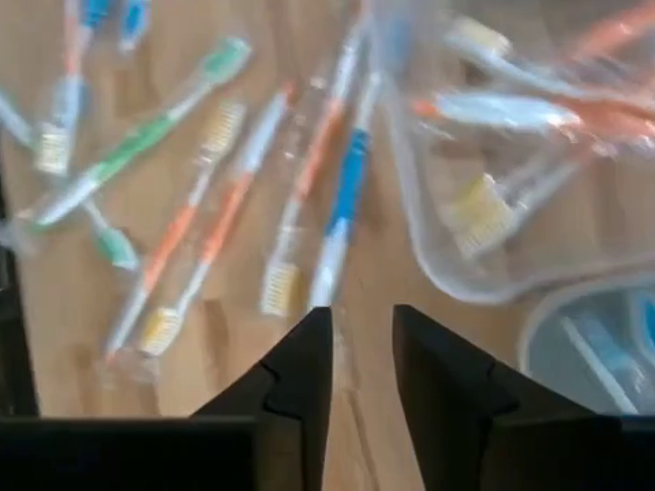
**does the spot at (358, 233) sit further than 0.4 m away from the lens
(Y/N)**
N

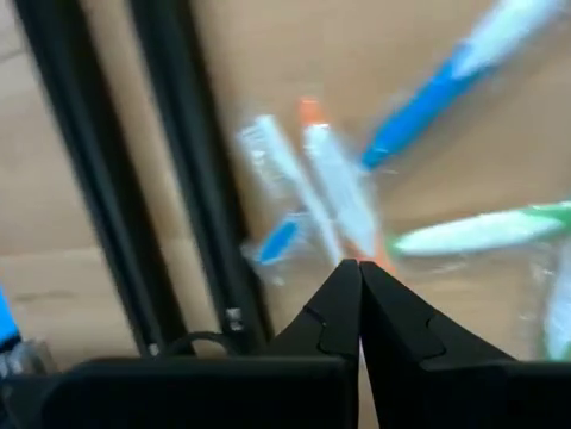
**does the spot at (217, 70) sit further than 0.41 m away from the lens
(Y/N)**
N

